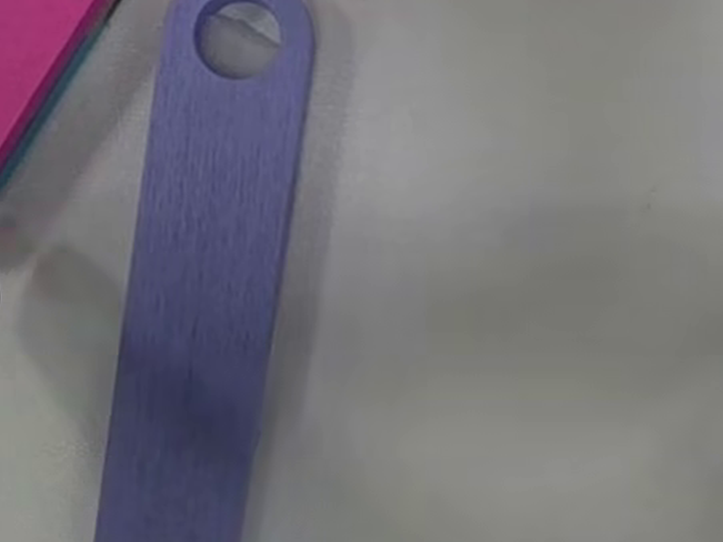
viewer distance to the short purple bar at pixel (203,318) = 12 cm
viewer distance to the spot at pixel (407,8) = 13 cm
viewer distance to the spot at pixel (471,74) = 13 cm
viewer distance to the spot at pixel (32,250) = 13 cm
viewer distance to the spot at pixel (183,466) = 13 cm
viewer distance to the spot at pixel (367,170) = 13 cm
